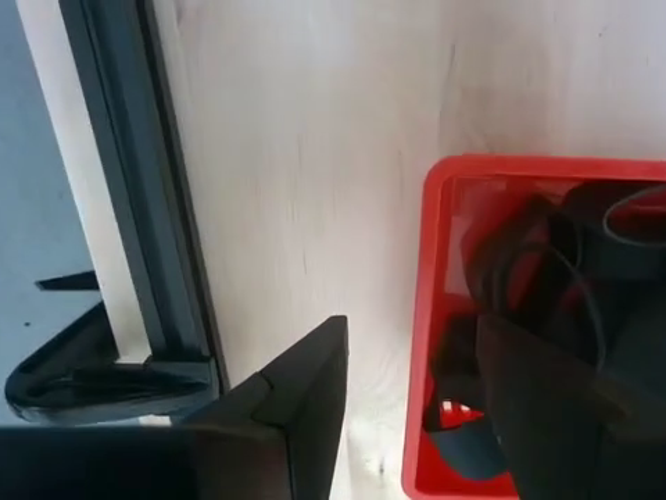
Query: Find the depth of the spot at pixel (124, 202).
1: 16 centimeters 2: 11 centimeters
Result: 1
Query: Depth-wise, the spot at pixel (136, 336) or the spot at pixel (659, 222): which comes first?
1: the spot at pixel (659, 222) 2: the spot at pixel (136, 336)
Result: 1
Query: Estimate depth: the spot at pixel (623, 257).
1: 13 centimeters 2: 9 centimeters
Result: 1
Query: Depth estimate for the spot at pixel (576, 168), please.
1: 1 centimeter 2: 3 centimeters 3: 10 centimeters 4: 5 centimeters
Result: 3
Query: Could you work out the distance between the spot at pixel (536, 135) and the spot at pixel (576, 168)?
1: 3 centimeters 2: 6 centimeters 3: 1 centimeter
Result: 2
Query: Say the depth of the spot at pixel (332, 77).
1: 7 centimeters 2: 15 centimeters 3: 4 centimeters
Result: 2
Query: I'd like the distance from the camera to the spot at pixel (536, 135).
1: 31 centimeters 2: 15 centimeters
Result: 2
